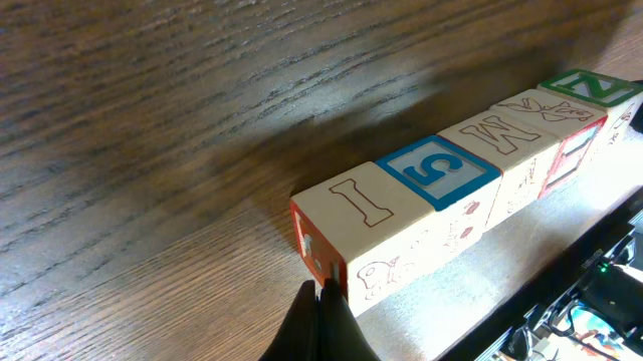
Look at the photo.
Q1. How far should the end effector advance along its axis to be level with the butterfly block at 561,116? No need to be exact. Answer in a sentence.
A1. The along-axis distance from the fingertips to the butterfly block at 561,116 works out to 5 cm.

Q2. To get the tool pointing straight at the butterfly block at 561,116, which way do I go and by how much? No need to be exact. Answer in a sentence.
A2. The lateral and vertical move bringing the gripper in line with the butterfly block at 561,116 is 9 cm right and 4 cm up.

